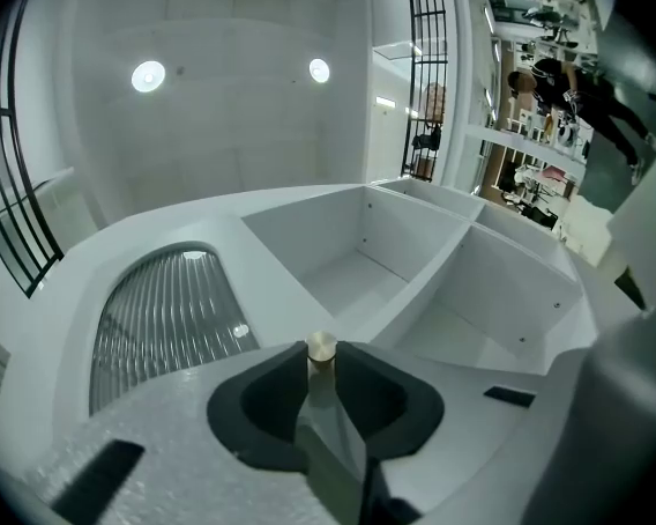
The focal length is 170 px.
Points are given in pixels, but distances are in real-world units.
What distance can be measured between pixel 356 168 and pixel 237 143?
298.3 centimetres

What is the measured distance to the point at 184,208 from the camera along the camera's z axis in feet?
3.707

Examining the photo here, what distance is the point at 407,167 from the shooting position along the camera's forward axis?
3.764 m

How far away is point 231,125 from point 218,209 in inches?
121.31

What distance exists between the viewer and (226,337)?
0.406 ft

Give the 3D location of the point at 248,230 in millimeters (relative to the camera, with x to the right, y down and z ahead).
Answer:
(-123, -49, 254)

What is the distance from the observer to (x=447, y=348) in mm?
350

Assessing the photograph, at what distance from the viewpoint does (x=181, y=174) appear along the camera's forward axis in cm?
261.1

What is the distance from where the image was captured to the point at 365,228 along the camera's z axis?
587mm

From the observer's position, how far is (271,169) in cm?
363.0

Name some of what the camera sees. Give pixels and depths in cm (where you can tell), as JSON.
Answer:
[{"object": "knob", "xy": [321, 346]}, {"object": "ribbed panel", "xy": [170, 309], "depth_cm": 13.8}]

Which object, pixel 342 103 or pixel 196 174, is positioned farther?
pixel 342 103

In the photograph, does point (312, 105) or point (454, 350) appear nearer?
point (454, 350)

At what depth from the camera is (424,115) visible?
2.998 m

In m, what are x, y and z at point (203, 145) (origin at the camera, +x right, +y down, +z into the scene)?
(-2.429, -2.303, 2.562)

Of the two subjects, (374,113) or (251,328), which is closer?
(251,328)

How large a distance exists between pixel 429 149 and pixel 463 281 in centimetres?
433.9

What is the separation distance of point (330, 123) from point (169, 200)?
13.492 feet
